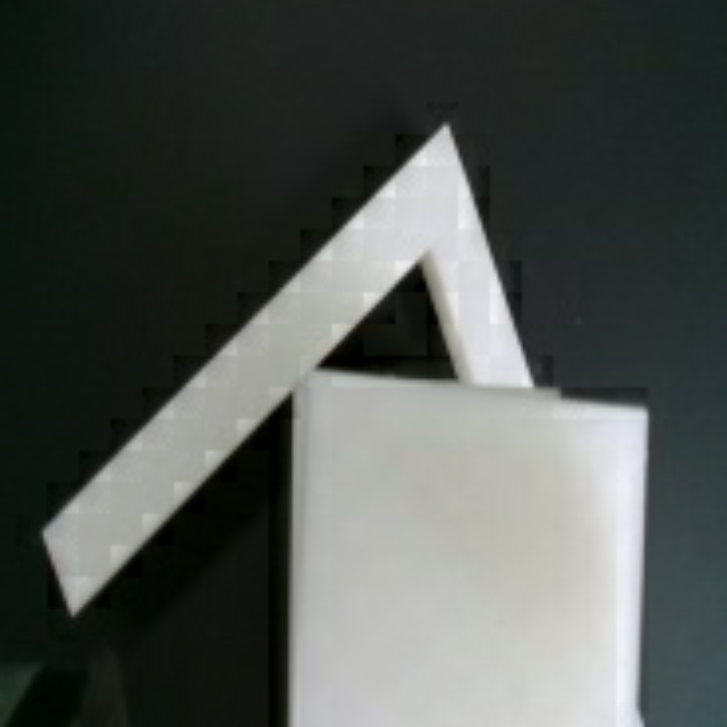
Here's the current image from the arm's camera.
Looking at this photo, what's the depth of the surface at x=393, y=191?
Around 9.5 in.
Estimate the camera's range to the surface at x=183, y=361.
Around 10.4 in.
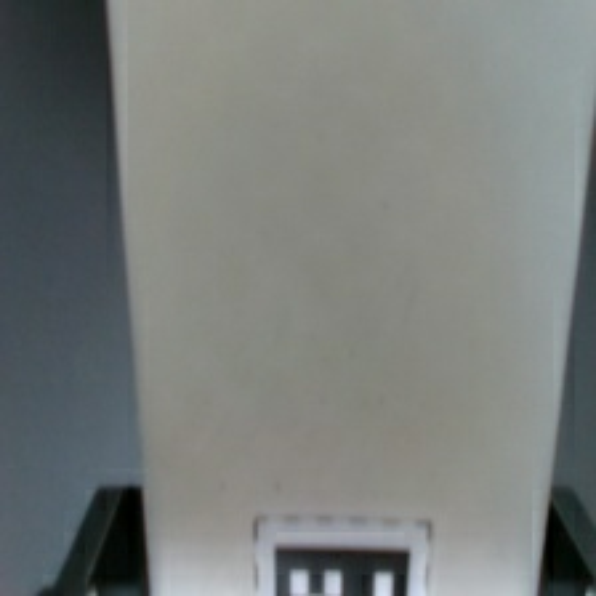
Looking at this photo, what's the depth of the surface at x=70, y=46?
Around 4.4 in.
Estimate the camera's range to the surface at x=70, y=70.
Around 4.4 in.
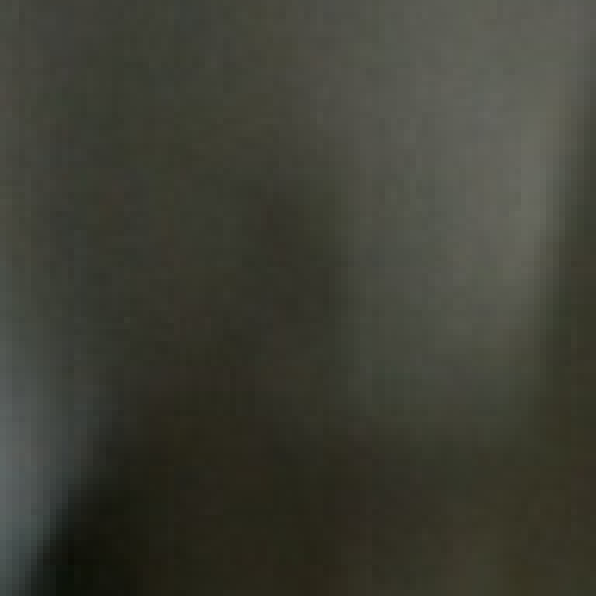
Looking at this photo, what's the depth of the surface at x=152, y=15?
Around 2.7 in.
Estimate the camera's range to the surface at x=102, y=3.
Around 2.6 in.
